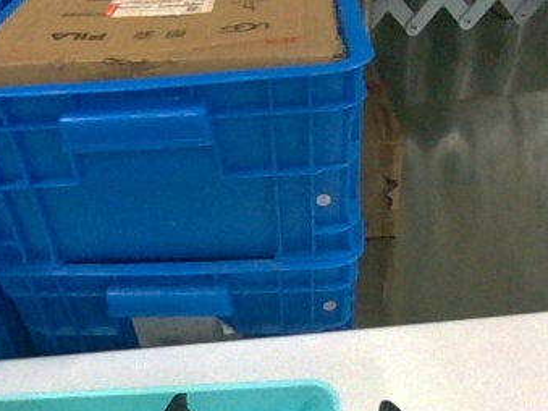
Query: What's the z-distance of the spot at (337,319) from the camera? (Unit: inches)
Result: I'd say 21.8 in.
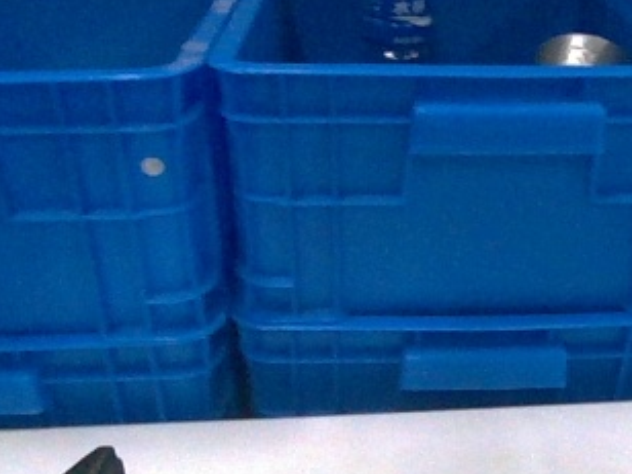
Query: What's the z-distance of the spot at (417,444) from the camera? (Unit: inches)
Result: I'd say 18.7 in.
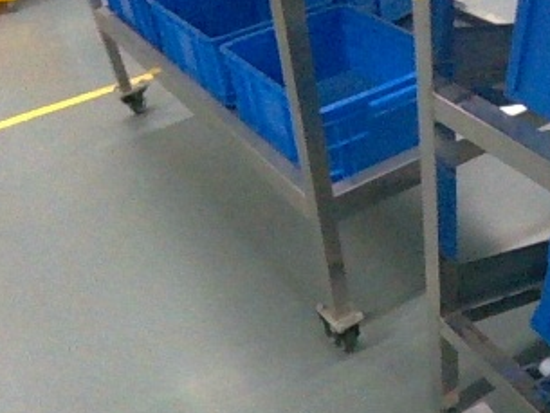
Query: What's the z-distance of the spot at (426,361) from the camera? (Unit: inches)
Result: I'd say 56.9 in.
